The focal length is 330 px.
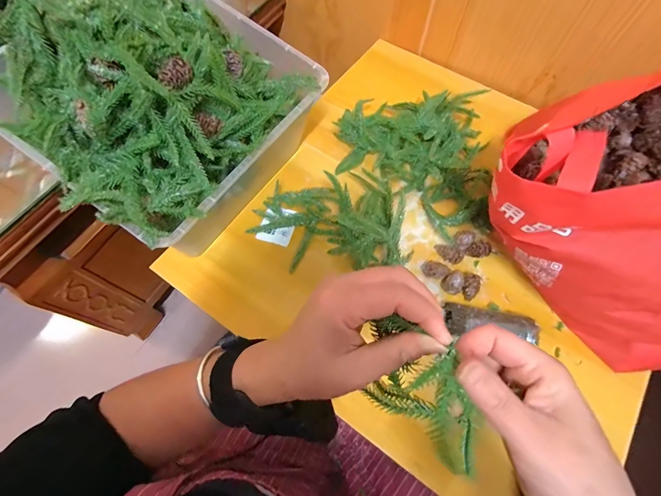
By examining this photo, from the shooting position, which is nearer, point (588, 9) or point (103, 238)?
point (588, 9)

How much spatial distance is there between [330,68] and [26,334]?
3.960 feet

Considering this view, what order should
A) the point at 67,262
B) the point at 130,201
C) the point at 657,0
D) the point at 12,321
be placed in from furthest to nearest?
1. the point at 12,321
2. the point at 67,262
3. the point at 657,0
4. the point at 130,201

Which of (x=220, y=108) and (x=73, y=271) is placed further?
(x=73, y=271)

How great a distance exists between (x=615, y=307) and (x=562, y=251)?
92 millimetres

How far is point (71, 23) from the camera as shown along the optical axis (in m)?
0.294

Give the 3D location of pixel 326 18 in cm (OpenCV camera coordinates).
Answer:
(-0.9, -48.5, 70.3)

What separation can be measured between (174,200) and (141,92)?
0.310 ft

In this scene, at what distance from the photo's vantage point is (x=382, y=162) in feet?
1.701

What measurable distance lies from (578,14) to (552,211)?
1.243ft

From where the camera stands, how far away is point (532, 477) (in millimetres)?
165

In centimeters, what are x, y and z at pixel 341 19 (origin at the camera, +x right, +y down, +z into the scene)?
(2.4, -48.3, 70.2)

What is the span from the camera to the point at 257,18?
68.3 cm

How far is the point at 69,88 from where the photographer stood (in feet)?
0.966

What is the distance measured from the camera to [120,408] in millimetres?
268

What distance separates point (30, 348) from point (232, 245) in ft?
3.476

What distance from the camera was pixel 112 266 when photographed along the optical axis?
2.223 feet

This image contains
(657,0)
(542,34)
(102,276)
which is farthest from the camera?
(102,276)

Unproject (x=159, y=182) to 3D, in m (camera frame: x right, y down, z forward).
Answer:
(-0.161, -0.062, 0.313)

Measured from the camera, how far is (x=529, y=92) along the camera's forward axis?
592 mm

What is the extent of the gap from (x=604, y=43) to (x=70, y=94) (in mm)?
673

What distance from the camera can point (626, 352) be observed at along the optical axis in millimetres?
395
